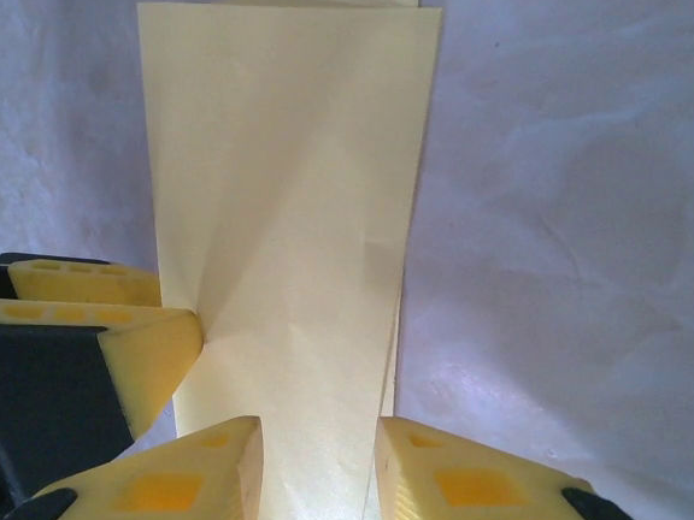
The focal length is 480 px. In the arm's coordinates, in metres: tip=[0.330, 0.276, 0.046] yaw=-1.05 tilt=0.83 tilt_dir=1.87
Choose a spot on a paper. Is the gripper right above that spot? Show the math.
Paper: pixel (288, 111)
Going straight down, the gripper lands at: (422, 377)
Error right in the image: about -0.046 m
Error up in the image: about 0.063 m
Image right, in the arm's axes = (cos(yaw), sin(yaw)) = (cos(-1.05), sin(-1.05)) = (0.498, -0.867)
Image up, in the arm's axes = (-sin(yaw), cos(yaw)) = (0.867, 0.498)
Move = error right * image right + error up * image up = -0.046 * (0.498, -0.867) + 0.063 * (0.867, 0.498) = (0.032, 0.071) m
New position = tip + move = (0.330, 0.276) + (0.032, 0.071) = (0.362, 0.347) m
Length of the move = sqrt(0.032^2 + 0.071^2) = 0.078 m
Lined up (within 0.02 m)? 0.078 >= 0.02, so no
